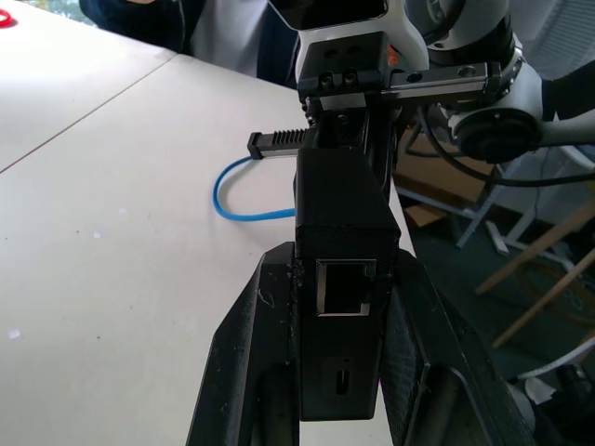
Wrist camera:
distance from camera to the point at (113, 249) (centimeters)? Just the number.
27.8

Give a pixel on any box, and its distance along the optical axis in centimeters. If something is missing from the image, reply "null".
(339, 224), 7.2 centimeters

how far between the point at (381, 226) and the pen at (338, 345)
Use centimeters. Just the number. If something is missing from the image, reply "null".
null

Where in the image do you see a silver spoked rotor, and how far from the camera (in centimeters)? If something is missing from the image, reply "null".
null

The point at (122, 319) — depth (centimeters)? Just the number.
23.6

